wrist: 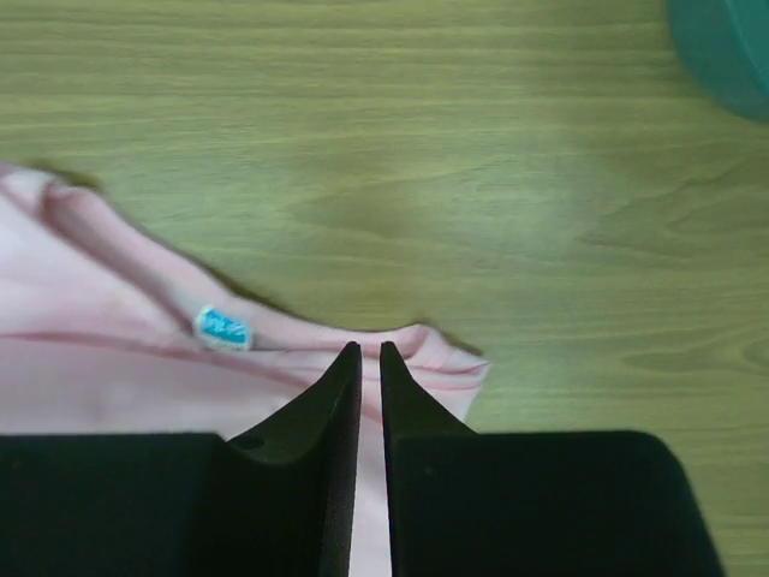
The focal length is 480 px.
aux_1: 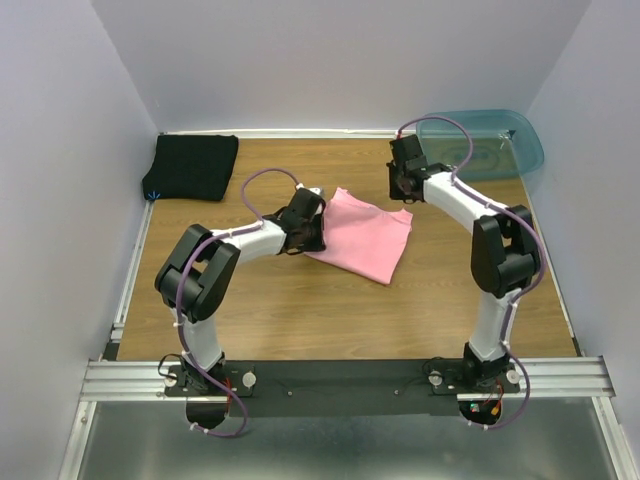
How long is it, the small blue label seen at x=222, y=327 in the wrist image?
2.7 centimeters
